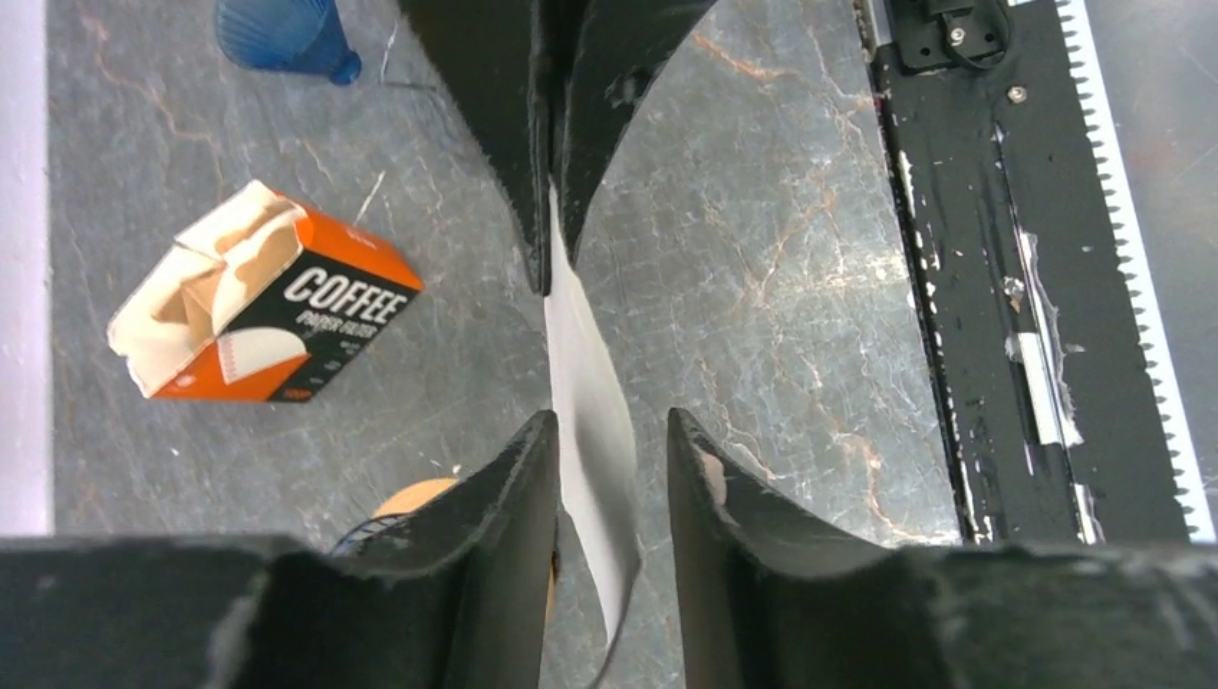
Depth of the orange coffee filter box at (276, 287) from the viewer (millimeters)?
Roughly 356 mm
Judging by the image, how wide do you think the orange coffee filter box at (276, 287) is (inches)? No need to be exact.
Roughly 6 in
